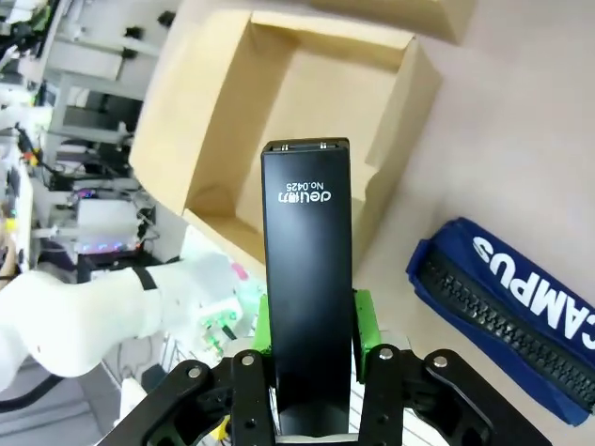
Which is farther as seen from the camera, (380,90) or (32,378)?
(32,378)

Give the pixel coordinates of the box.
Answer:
[305, 83]

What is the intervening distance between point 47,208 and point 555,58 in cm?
231.1

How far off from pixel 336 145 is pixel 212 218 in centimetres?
30.3

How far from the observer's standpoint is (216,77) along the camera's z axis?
341 mm

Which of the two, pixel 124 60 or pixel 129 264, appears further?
pixel 124 60

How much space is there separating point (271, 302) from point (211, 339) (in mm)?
546

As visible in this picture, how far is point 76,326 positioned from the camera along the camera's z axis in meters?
0.359

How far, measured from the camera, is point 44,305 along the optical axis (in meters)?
0.342

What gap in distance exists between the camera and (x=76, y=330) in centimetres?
35.8

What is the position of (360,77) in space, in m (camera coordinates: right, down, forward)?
(0.066, -0.154, 0.336)

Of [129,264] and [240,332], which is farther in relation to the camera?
[129,264]

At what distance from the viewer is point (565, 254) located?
0.757ft

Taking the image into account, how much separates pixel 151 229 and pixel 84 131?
829mm

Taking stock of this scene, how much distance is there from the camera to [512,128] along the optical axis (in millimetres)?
254

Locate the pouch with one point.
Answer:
(508,313)

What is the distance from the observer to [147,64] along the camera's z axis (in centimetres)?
224.0

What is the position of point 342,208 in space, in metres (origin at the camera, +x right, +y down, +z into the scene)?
(0.014, -0.004, 0.105)

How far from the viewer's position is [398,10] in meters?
0.258
